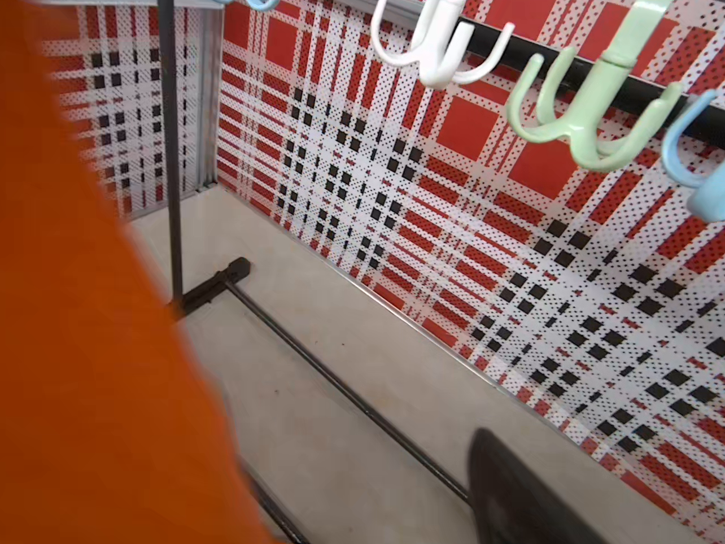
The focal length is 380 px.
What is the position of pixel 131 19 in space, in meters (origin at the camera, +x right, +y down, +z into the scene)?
(-0.391, -0.401, 0.562)

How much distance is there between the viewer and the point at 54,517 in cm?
6.4

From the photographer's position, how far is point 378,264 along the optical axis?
0.78 m

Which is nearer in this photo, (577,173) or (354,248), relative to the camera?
(577,173)

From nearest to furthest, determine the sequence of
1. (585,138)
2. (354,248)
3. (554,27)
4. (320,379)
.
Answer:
(585,138), (554,27), (320,379), (354,248)

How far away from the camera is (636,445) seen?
2.211ft

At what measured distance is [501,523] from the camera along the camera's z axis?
0.10m

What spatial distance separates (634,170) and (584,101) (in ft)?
1.18

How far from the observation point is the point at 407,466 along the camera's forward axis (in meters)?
0.56

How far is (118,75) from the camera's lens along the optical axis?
1.940 ft

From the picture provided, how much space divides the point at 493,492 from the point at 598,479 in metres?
0.67

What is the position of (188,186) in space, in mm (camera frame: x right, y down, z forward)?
(-434, -199, 875)

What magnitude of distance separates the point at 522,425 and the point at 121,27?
2.945 ft

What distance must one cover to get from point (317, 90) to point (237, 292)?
367mm

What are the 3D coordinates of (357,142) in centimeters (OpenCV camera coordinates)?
(-1.3, -21.7, 67.4)

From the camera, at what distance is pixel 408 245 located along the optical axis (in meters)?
0.73

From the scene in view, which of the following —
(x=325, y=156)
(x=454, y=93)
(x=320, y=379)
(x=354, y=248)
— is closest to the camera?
(x=454, y=93)

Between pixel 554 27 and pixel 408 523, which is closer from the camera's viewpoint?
pixel 554 27

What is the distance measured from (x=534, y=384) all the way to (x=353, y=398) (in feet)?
1.09

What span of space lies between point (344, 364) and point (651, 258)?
43.0 centimetres

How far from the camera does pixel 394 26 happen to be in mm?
548

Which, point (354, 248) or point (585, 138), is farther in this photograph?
point (354, 248)

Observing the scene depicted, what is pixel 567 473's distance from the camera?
64.2cm
